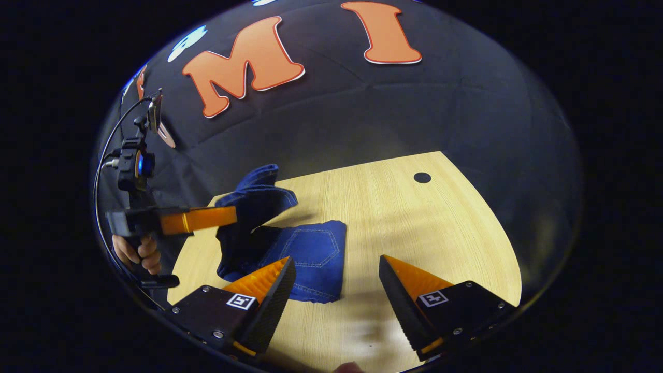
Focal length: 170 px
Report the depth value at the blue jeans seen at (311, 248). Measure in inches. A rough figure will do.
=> The estimated depth of the blue jeans seen at (311, 248) from the camera is 14 in.
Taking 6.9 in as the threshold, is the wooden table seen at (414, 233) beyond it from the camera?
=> yes
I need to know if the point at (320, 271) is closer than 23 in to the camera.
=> yes
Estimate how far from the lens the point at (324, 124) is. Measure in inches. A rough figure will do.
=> The range from the camera to the point at (324, 124) is 18 in.
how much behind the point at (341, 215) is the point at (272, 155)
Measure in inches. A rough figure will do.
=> The extra depth of the point at (272, 155) over the point at (341, 215) is 5 in.
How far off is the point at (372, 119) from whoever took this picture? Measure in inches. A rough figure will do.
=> The depth of the point at (372, 119) is 18 in.
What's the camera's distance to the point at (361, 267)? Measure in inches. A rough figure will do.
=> The camera sees the point at (361, 267) at a depth of 12 in.
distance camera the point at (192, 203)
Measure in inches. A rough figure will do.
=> The photo places the point at (192, 203) at a depth of 27 in.
